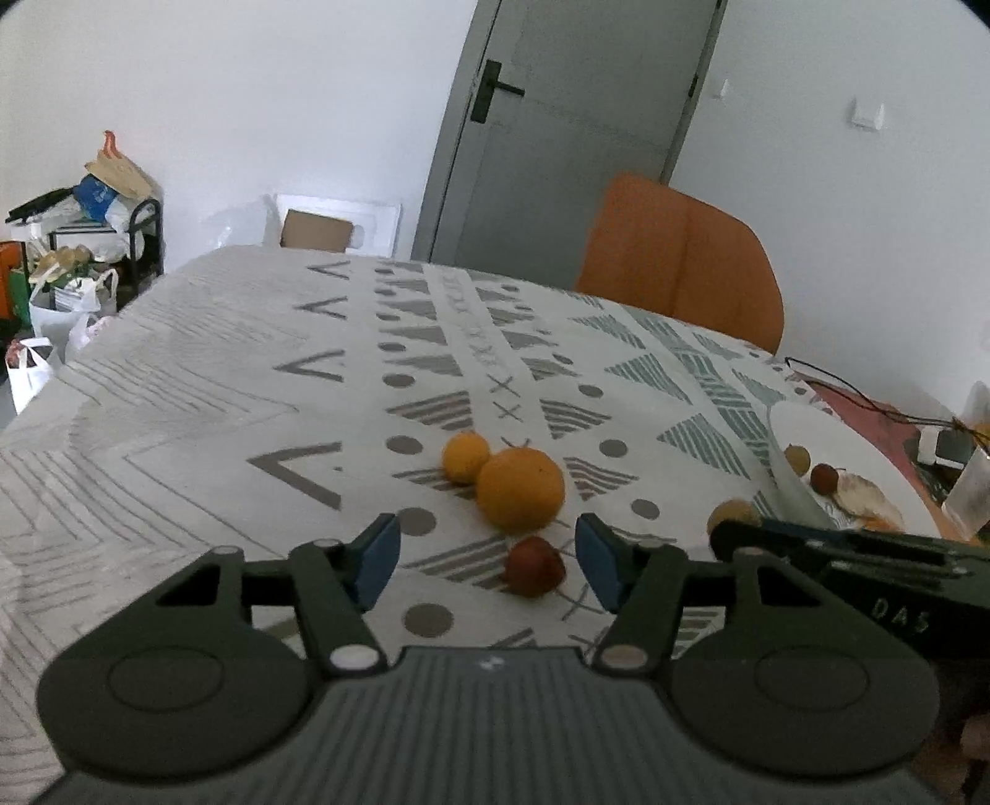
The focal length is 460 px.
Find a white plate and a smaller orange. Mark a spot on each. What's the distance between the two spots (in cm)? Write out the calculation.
White plate: at (830, 439), depth ≈ 33.0 cm
Smaller orange: at (465, 454), depth ≈ 21.2 cm
Difference in the image plane ≈ 31.5 cm
Depth difference = 33.0 - 21.2 = 11.8 cm
Straight-line distance = sqrt(difference in the image plane^2 + depth difference^2) = sqrt(31.5^2 + 11.8^2) = 33.6 cm
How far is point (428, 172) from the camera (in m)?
1.420
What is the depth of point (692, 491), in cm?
25.8
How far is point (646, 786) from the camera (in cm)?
3.5
